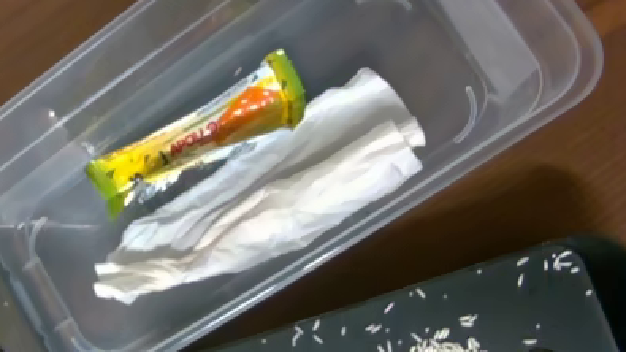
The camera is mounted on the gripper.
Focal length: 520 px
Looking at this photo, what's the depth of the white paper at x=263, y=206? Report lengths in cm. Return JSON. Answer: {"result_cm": 28.2}
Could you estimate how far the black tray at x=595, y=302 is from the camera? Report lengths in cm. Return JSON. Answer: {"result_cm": 28.2}
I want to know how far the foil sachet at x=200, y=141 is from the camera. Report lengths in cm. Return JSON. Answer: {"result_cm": 28.8}
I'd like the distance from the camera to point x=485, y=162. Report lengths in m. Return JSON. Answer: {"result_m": 0.299}
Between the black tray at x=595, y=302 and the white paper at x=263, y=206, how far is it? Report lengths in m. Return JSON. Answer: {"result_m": 0.182}
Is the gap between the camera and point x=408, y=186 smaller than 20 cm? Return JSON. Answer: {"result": false}
